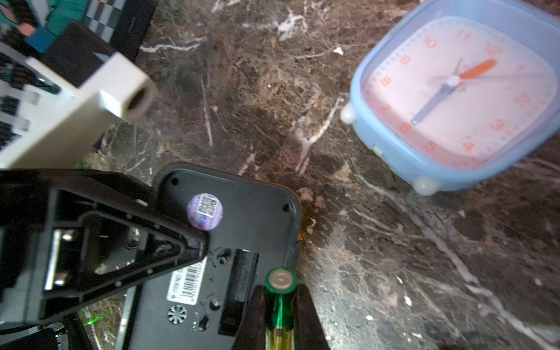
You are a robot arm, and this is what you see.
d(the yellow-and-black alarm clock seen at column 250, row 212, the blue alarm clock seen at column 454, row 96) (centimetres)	13
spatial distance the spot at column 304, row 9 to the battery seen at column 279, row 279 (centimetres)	23
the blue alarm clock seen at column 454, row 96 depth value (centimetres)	11
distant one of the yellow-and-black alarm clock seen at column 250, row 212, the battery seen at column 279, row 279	yellow-and-black alarm clock
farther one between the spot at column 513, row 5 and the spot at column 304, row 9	spot at column 304, row 9
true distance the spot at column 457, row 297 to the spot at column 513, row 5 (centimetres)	15
